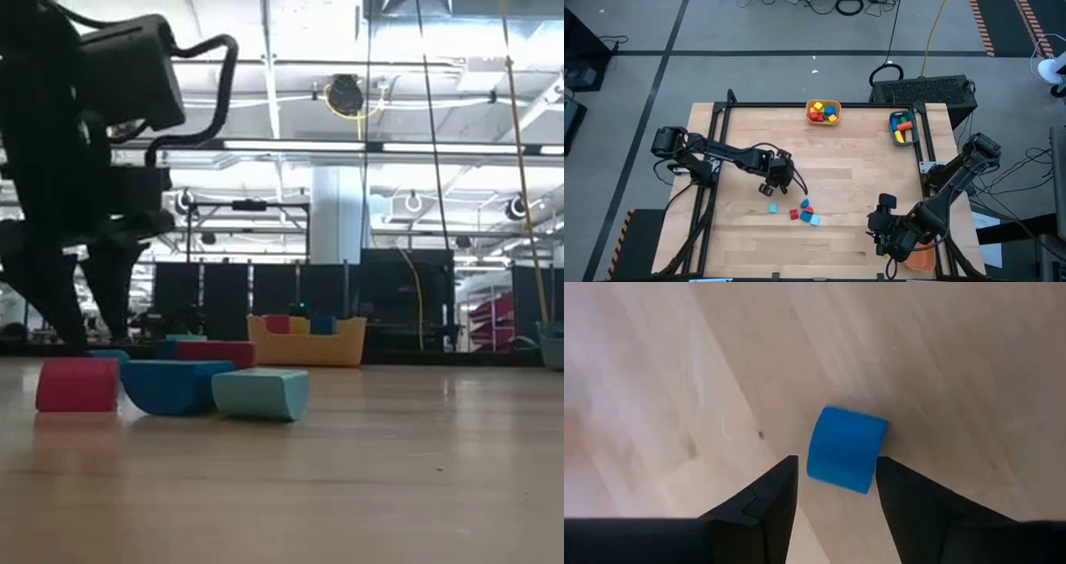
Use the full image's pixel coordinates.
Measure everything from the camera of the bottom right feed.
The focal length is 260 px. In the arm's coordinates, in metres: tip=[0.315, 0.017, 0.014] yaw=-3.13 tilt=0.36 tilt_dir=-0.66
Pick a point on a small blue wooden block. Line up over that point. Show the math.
Small blue wooden block: pixel (847, 448)
Spot straight below the gripper: (840, 469)
Offset right in the image ≈ 0.002 m
Offset up in the image ≈ 0.010 m
Image right, in the arm's axes = (cos(yaw), sin(yaw)) = (cos(-3.13), sin(-3.13)) = (-1.000, -0.012)
Image up, in the arm's axes = (-sin(yaw), cos(yaw)) = (0.012, -1.000)
Move = offset right × image right + offset up × image up = 0.002 × (-1.000, -0.012) + 0.010 × (0.012, -1.000) = (-0.002, -0.010) m
New position = tip + move = (0.315, 0.017) + (-0.002, -0.010) = (0.313, 0.007) m
Distance to move = √((-0.002)² + (-0.010)²) = 0.010 m
Already lined up (within 0.02 m)? 0.010 < 0.02, so yes
